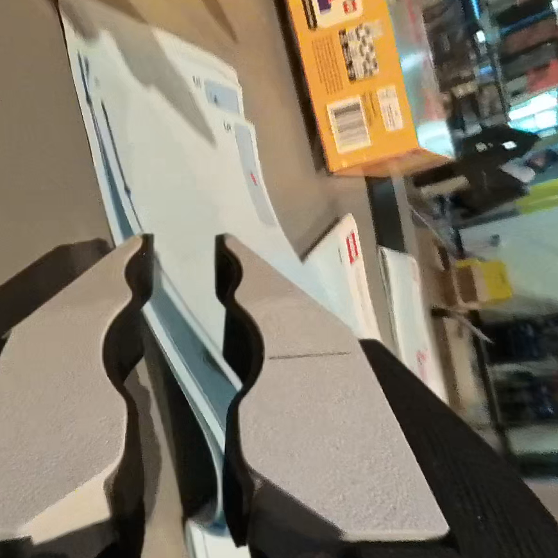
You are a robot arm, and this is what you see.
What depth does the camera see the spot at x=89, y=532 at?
6.6 centimeters

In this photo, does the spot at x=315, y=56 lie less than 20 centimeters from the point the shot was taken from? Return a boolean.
False

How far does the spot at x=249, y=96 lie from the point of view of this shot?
28.8 centimeters

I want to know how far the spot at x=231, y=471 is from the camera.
17.2 centimeters

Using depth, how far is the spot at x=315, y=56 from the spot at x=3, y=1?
24.6 centimeters

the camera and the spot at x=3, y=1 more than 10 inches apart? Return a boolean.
False

